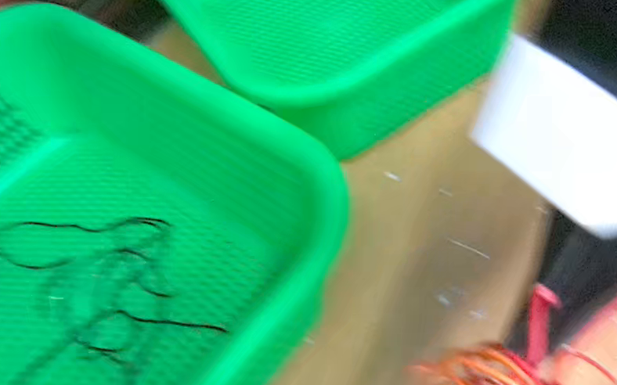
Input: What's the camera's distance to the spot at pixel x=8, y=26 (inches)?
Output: 18.8 inches
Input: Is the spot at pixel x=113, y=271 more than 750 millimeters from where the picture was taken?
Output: no
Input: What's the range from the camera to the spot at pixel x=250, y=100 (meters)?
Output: 0.356 meters
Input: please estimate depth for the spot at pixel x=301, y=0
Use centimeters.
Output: 57.6 centimeters
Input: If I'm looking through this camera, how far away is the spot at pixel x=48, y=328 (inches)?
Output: 15.8 inches
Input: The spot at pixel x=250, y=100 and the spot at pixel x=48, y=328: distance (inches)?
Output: 8.1 inches
